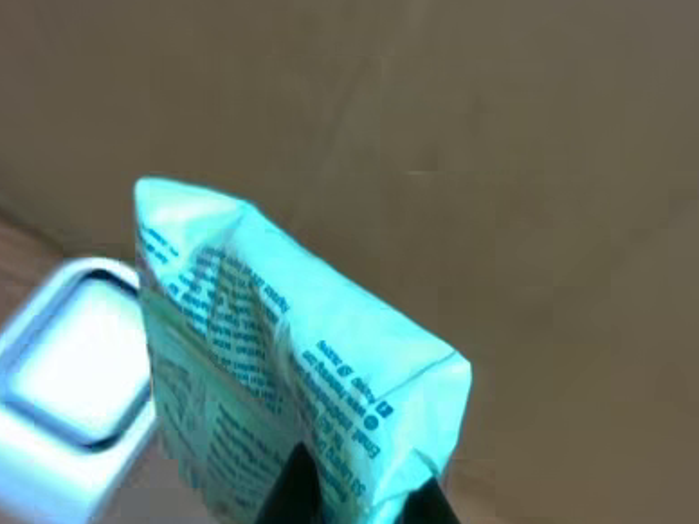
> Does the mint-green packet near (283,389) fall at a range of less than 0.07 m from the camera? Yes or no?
No.
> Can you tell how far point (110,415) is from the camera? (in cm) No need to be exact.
It's 31 cm away.
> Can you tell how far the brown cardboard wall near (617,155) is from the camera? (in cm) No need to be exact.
I'd say 24 cm.
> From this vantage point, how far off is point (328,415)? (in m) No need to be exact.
I'd say 0.08 m.
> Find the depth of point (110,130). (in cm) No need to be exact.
Around 34 cm.
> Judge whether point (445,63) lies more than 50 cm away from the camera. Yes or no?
No.
